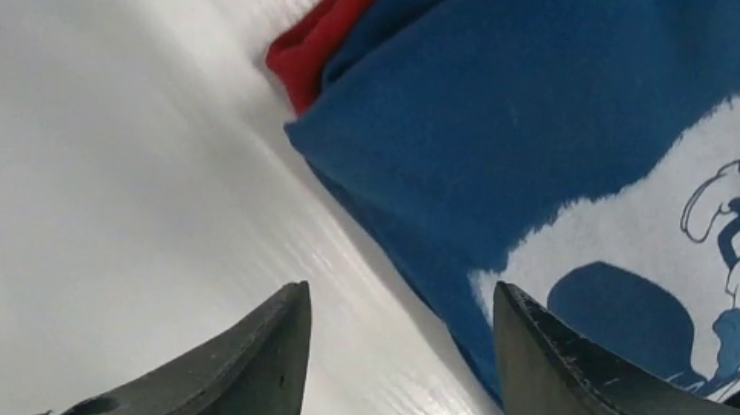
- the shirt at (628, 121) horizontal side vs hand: right
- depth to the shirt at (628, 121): 19.3 cm
